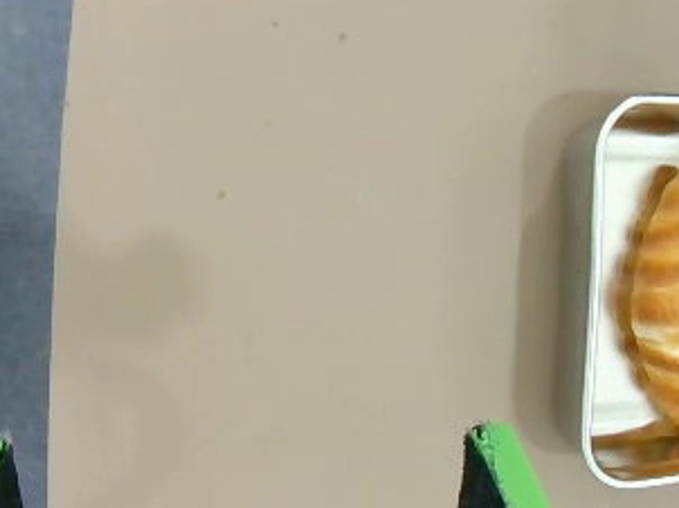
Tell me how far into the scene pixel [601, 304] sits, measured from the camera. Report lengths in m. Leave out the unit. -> 0.424
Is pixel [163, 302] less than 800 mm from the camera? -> yes
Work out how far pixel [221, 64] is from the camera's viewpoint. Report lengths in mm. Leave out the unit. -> 379
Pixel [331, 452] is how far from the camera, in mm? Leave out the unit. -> 401
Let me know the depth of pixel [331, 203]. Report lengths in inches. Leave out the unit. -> 15.5
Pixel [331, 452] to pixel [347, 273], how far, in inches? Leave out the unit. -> 3.6
